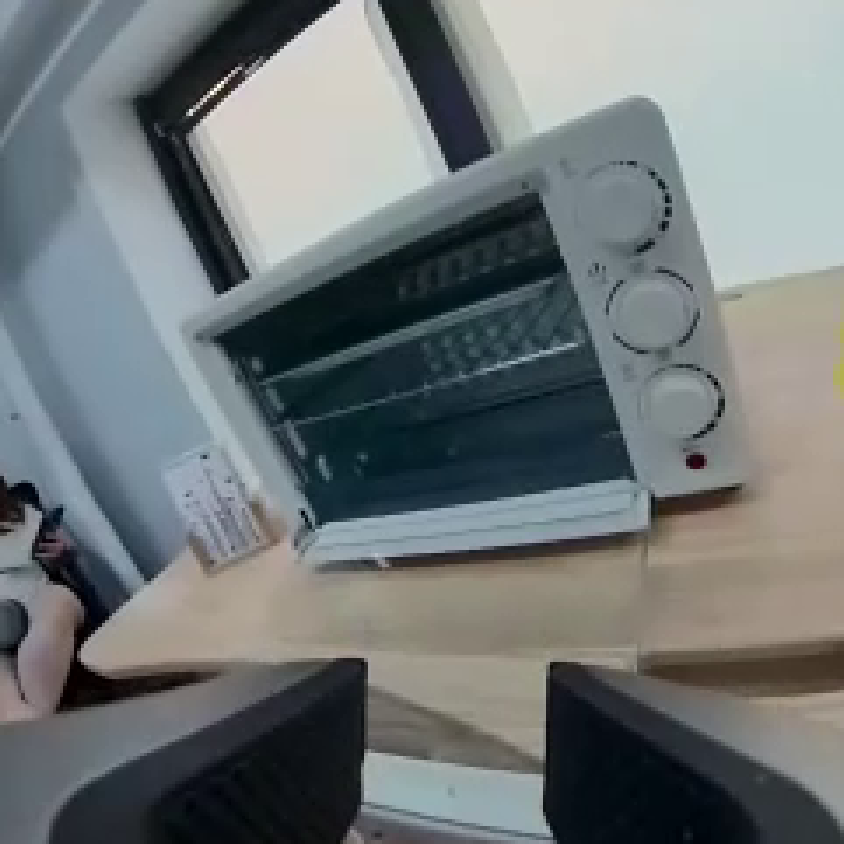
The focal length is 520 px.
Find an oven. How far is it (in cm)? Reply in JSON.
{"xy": [464, 358], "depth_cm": 38.5}
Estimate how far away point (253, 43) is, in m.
1.17
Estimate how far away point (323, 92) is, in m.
1.22
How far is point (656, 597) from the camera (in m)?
0.30
